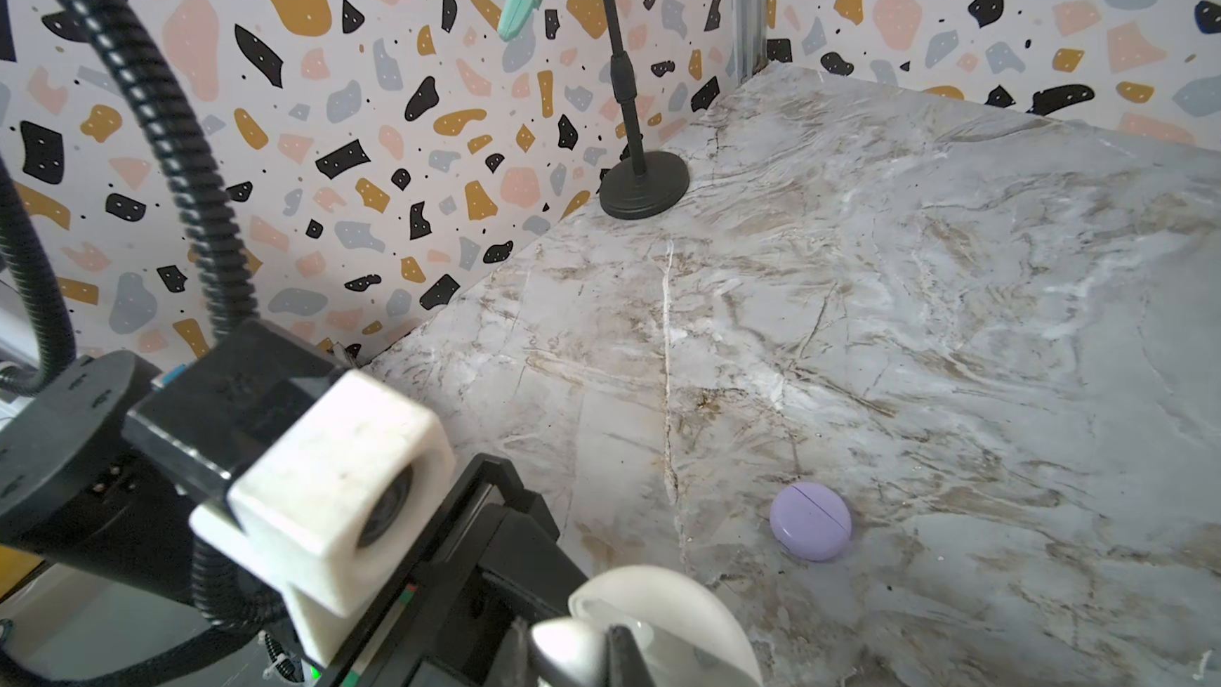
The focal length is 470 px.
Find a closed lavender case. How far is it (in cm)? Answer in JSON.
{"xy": [809, 522], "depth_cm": 31.5}
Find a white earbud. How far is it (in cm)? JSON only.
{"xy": [562, 661], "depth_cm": 8.4}
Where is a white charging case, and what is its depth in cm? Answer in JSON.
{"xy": [678, 617], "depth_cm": 11.1}
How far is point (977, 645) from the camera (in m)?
0.27
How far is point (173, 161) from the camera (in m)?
0.10
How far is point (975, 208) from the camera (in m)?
0.44
